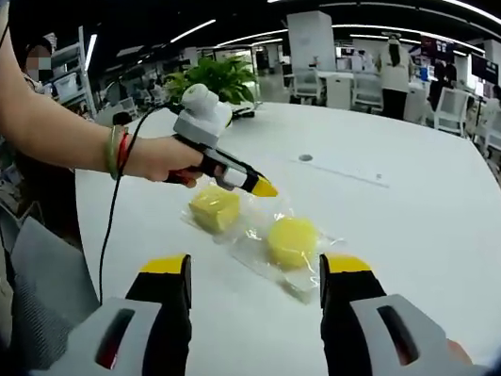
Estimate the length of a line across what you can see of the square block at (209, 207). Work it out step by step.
Physical span ≈ 9.9 cm
Endpoints: (191, 199), (236, 219)
Apparent span = √((236 − 191)² + (219 − 199)²) = 49 px
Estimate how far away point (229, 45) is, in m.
5.28
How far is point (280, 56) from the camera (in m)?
5.18
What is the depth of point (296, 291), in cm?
23.6
